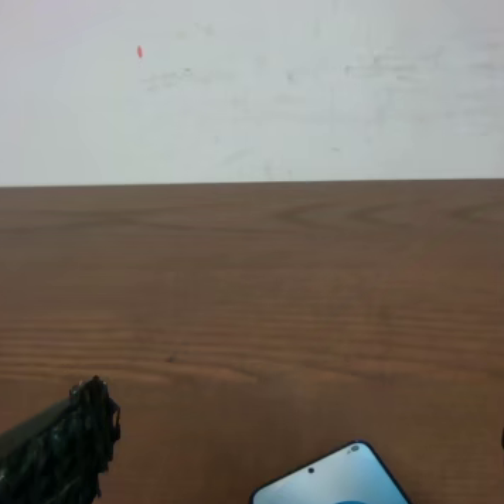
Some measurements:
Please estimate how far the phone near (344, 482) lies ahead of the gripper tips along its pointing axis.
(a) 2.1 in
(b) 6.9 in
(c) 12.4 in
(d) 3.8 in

(d)

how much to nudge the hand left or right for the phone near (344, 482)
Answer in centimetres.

Right 2.0 cm

